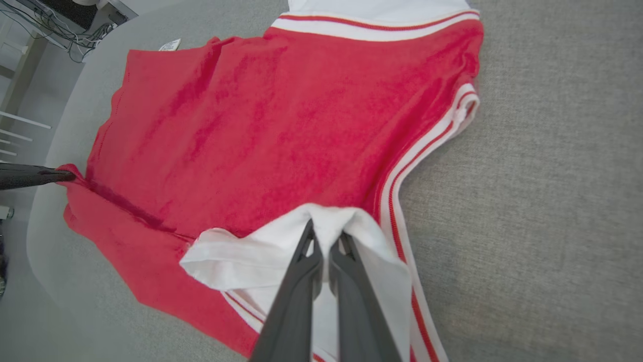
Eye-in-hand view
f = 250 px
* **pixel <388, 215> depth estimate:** 13.6 cm
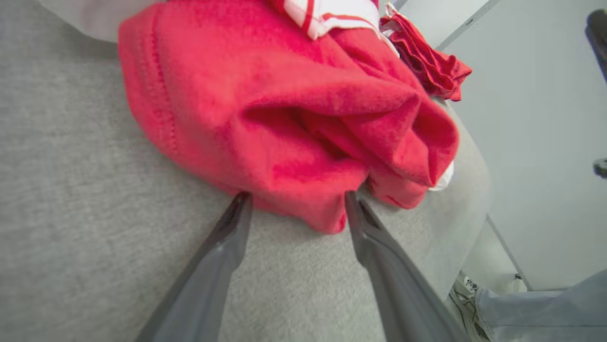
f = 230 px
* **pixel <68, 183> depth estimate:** 8.3 cm
